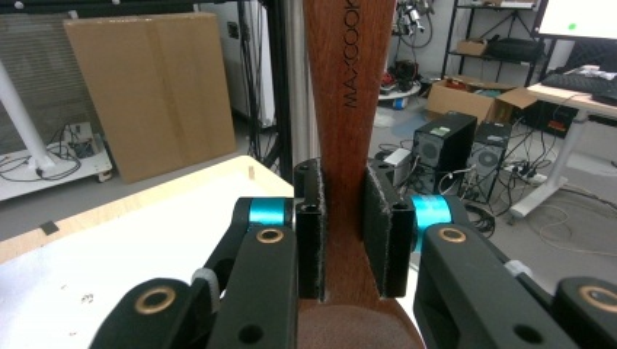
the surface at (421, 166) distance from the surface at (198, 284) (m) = 1.76
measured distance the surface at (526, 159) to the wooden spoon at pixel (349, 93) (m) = 2.37
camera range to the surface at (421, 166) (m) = 1.70
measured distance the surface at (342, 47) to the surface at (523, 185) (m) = 2.11
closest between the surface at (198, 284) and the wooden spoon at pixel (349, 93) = surface at (198, 284)
